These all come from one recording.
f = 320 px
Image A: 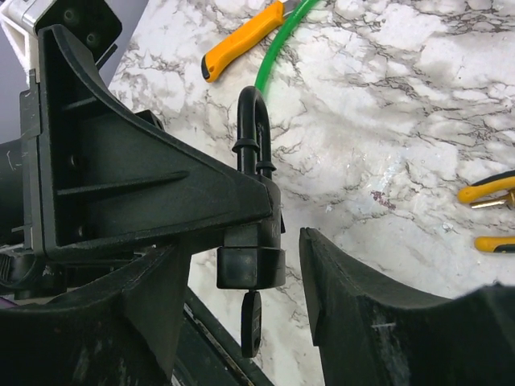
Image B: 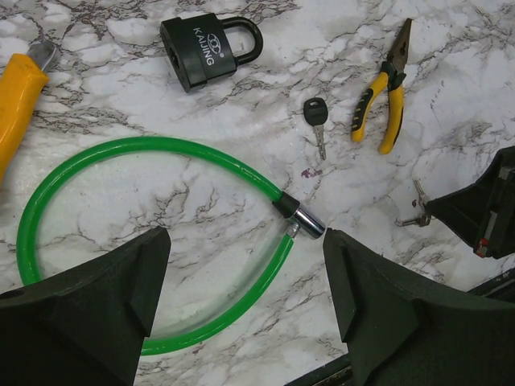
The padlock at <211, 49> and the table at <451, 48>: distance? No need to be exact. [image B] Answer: about 32 cm
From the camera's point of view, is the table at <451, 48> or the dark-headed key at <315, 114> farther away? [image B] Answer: the table
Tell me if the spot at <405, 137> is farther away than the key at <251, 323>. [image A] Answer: yes
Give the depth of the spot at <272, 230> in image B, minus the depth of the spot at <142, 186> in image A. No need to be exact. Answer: 19 cm
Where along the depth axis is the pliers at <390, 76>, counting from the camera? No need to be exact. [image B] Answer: about 35 cm
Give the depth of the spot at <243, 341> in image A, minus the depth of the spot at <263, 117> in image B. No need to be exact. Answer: -18 cm
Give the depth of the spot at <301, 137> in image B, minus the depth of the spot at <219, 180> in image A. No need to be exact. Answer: 20 cm
